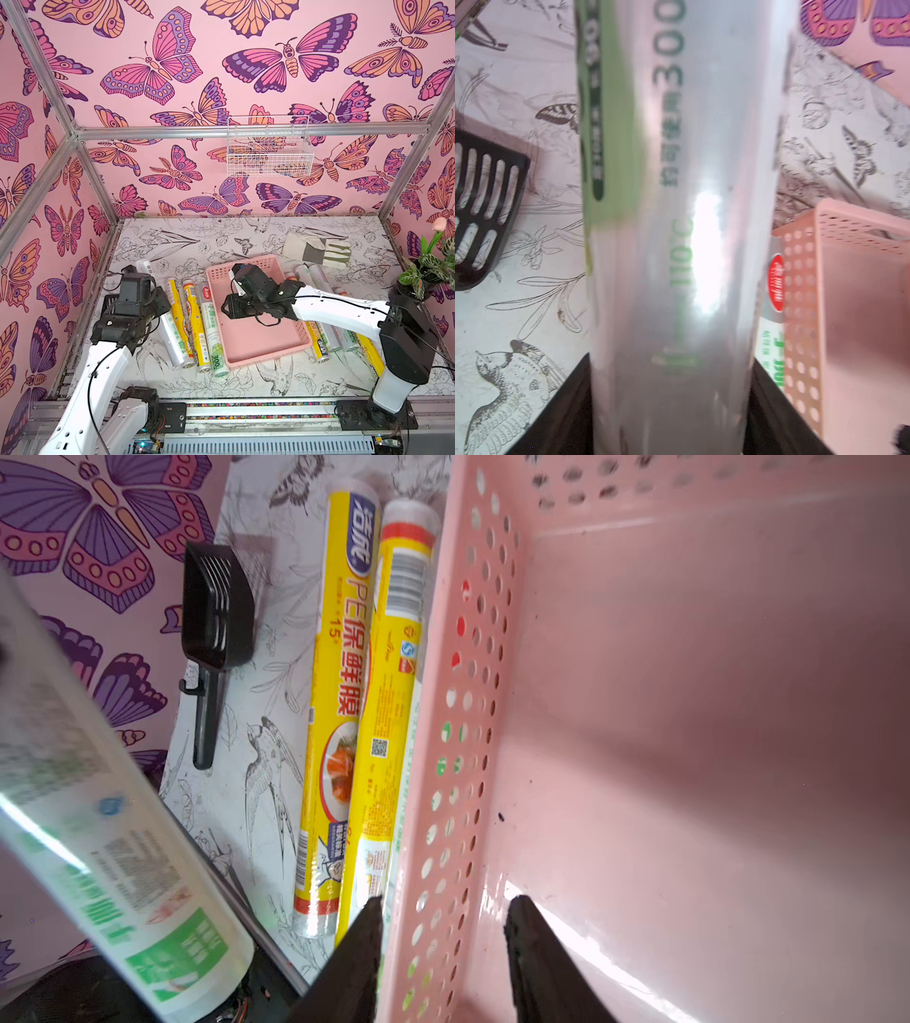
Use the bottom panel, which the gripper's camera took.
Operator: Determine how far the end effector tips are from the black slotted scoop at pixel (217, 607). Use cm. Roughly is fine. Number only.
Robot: 36
